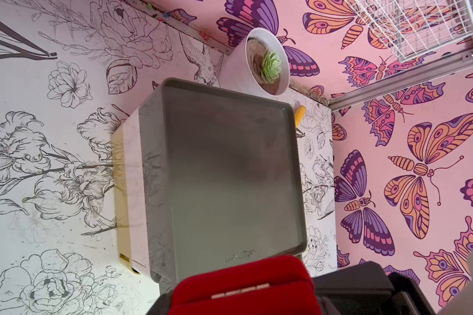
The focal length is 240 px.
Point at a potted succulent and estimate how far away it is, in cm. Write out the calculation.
Location: (255, 70)
Edge pixels: (230, 55), (289, 69)
Size in the image = sqrt((289 - 230)**2 + (69 - 55)**2) = 61 px
Actual size ~ 13.1 cm
Distance = focal length * actual size / size in the image = 240 * 13.1 / 61 = 51.5 cm
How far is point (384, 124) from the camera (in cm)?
75.0
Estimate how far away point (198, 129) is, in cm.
24.5
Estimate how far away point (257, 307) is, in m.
0.073
